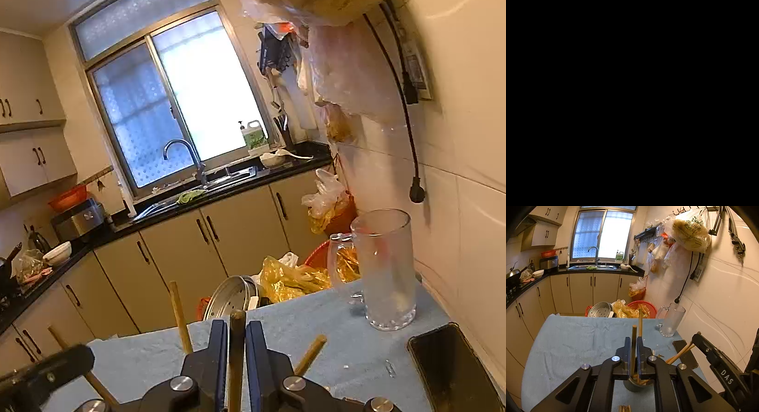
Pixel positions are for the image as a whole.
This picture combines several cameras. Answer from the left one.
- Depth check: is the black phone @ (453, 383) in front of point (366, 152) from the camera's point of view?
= yes
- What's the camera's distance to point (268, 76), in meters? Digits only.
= 1.630
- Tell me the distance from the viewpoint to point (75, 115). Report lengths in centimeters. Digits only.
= 181.6
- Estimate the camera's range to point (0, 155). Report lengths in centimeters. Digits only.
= 115.9
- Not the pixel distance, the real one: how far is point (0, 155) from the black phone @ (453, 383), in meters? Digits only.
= 2.002
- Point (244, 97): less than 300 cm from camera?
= yes
